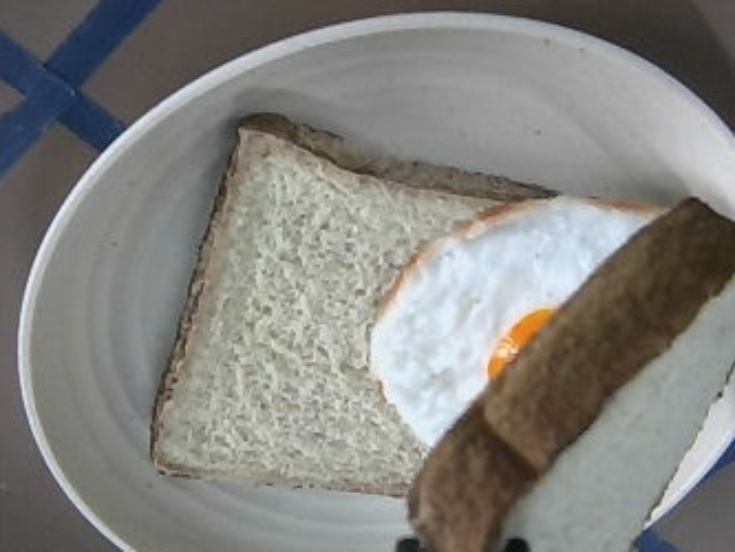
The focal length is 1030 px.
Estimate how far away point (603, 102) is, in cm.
24.4
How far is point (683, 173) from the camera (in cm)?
25.7
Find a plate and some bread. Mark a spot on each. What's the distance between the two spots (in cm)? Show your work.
Plate: pixel (550, 107), depth ≈ 25.0 cm
Bread: pixel (566, 451), depth ≈ 14.7 cm
Difference in the image plane ≈ 6.3 cm
Depth difference = 25.0 - 14.7 = 10.3 cm
Straight-line distance = √(difference in the image plane² + depth difference²) = √(6.3² + 10.3²) = 12.1 cm
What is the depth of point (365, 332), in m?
0.27
